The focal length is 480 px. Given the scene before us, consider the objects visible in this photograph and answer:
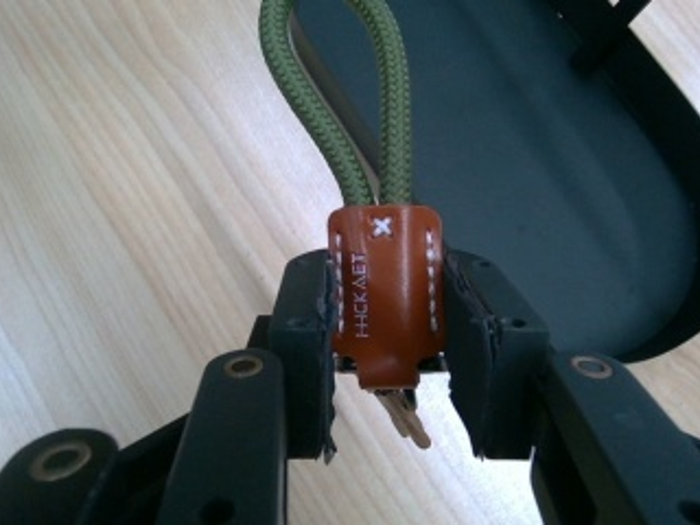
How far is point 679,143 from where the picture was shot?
0.841 feet

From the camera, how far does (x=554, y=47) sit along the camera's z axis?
279 mm

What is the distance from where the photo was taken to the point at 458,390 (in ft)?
0.28

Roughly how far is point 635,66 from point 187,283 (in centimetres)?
26.4

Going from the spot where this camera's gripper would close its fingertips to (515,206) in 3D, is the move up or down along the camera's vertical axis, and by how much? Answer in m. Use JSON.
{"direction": "up", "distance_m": 0.036}

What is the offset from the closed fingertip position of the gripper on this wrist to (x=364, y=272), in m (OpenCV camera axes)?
(-0.006, -0.005, -0.028)

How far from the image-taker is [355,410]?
9.01 inches

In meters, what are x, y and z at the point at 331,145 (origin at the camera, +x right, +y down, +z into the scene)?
(-0.004, -0.023, 0.095)

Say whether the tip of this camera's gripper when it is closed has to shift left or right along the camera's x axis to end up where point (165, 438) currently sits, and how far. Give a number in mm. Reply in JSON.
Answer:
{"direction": "left", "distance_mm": 34}

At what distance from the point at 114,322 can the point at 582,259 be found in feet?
0.79

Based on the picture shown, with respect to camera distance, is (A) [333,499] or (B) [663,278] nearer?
(A) [333,499]

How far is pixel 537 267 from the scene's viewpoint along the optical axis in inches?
9.83

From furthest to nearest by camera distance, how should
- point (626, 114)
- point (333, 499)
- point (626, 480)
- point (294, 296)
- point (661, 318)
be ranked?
1. point (626, 114)
2. point (661, 318)
3. point (333, 499)
4. point (294, 296)
5. point (626, 480)

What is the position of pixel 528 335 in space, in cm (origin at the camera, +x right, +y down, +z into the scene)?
(2.7, 1.1, 7.2)

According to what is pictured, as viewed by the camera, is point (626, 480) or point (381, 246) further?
point (381, 246)

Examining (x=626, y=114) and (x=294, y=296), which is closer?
(x=294, y=296)

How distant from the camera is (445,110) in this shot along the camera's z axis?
265mm

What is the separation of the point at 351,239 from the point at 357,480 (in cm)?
17.3

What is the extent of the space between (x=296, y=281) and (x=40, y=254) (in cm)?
20.2

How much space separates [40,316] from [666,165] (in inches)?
13.31

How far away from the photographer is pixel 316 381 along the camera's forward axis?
74 mm

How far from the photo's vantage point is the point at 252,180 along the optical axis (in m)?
0.25

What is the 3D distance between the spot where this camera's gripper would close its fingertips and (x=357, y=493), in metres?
0.15

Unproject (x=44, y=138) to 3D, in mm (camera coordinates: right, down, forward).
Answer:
(-157, -64, 242)

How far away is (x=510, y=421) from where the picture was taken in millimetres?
76

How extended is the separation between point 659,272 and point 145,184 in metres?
0.28

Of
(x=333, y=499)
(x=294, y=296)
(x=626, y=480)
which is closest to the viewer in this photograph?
(x=626, y=480)
